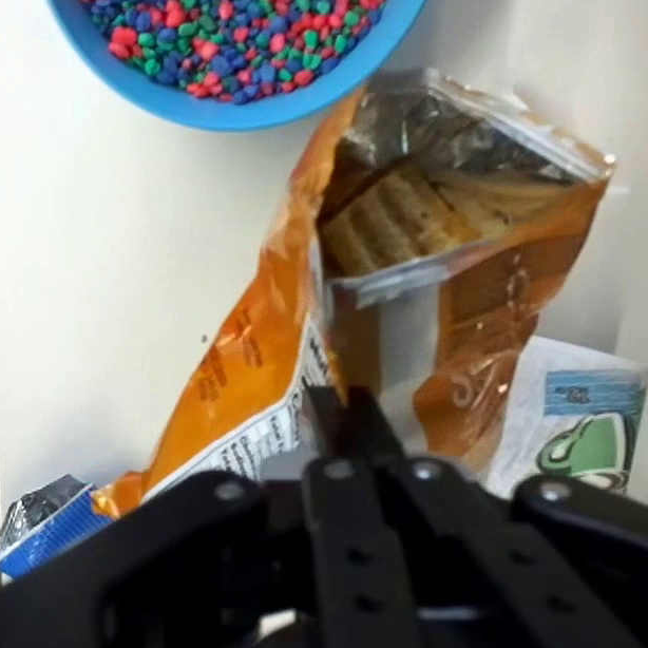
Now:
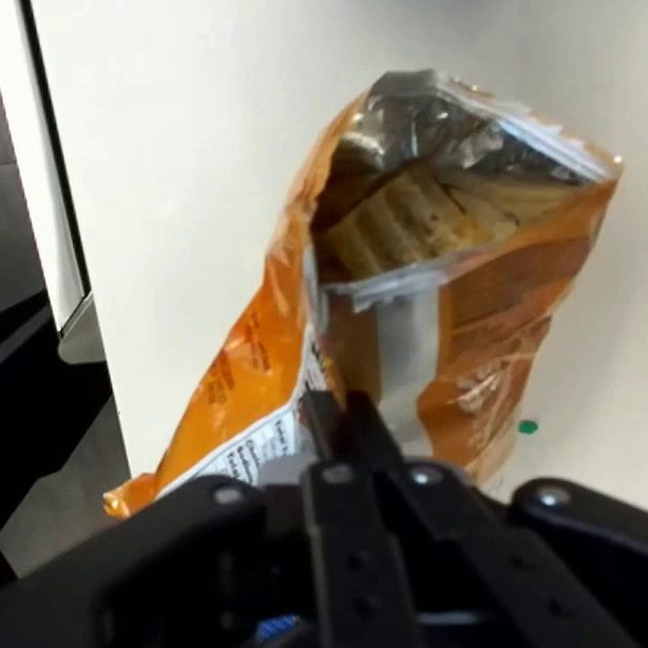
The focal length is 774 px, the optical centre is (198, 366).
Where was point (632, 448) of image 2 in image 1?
hidden
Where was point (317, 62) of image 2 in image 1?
[162, 151]
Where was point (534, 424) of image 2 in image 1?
hidden
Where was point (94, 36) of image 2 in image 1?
[16, 104]
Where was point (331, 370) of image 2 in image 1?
moved
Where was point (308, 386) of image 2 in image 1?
moved
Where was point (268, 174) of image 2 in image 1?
[121, 218]
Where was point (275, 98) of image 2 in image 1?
[133, 169]
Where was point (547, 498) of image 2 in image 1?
on the gripper
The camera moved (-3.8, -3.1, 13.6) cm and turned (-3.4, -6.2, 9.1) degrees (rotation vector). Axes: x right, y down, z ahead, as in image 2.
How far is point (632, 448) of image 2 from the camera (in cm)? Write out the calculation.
Match in image 1: hidden, so can't triangulate
Depth ≈ 32.1 cm
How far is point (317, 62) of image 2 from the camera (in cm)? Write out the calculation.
Match in image 1: (162, 151)
Lens distortion: small
With the camera's turn undone = (162, 151) rotated by (3.4, 6.2, -9.1) degrees = (208, 103)
Parallax in x = 208 − 317 = -109 px
Pixels from centre = 208 − 198 = 10 px
Depth = (focal length × move right − pixels from centre × move ahead) ÷ parallax = (774 × (-3.8) − 10 × 13.6) ÷ (-109) = (-2941.2 − 136) ÷ (-109) = -3077.2 ÷ (-109) = 28.2 cm
